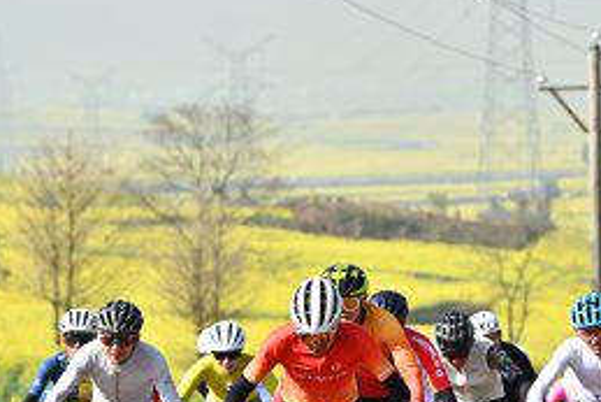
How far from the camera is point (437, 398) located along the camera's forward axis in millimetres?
15256

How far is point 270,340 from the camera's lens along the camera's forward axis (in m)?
12.6

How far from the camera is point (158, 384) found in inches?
583

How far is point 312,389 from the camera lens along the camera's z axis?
42.8ft

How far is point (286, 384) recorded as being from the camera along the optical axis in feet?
43.0

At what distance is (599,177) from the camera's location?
142 feet

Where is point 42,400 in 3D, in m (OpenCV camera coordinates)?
(-1.63, 1.26, 15.72)

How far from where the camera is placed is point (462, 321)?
18165mm

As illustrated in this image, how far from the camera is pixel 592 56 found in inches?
1816

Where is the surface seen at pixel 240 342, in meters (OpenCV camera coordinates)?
(-0.39, 0.92, 16.18)

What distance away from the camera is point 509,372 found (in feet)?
62.1

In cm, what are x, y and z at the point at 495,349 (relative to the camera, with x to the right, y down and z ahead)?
(146, 111, 1865)
